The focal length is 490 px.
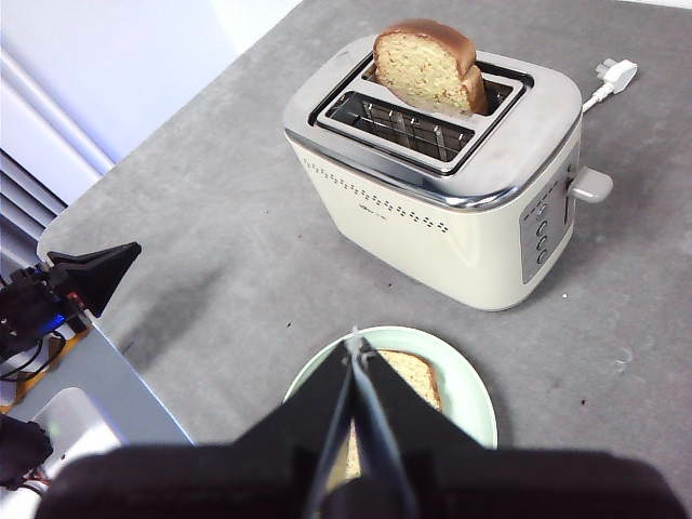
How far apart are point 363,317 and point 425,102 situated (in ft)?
0.752

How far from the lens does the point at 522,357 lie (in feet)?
1.486

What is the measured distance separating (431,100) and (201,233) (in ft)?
1.273

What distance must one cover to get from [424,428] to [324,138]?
0.375 metres

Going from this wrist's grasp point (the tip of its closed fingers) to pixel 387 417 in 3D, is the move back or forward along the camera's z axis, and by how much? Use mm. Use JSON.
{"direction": "back", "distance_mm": 46}

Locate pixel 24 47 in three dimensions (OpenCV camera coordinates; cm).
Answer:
(-80.9, -51.7, 119.0)

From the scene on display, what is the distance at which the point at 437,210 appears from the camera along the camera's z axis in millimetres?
369

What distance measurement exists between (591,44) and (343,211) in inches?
16.93

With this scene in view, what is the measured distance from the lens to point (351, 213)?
498 mm

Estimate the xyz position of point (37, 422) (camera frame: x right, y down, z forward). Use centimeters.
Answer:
(-36.4, 18.9, 56.0)

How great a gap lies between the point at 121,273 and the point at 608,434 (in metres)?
0.500

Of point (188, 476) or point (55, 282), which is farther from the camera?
point (55, 282)

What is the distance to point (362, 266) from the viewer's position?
1.856ft

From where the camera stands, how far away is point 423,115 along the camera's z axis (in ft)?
1.376

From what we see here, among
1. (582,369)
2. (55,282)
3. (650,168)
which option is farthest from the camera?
(650,168)

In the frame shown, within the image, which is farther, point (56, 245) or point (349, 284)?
point (56, 245)

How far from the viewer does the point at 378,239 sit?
502mm

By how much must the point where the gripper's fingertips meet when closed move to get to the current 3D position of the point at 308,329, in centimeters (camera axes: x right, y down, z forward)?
(-5.1, 5.3, 40.6)

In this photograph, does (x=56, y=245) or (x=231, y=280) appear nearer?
(x=231, y=280)

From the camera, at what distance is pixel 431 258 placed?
44.6 centimetres

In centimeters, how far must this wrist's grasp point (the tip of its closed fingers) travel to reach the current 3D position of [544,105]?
31.3

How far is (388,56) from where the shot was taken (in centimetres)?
44.4

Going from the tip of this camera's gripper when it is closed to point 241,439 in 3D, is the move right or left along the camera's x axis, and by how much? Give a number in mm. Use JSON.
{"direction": "left", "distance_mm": 19}

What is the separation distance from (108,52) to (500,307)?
4.328 feet

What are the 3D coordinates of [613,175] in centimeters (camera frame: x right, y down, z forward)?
(28.0, -8.9, 53.1)

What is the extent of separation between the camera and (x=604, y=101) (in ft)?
1.944

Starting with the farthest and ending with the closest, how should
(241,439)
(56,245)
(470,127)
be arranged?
1. (56,245)
2. (470,127)
3. (241,439)
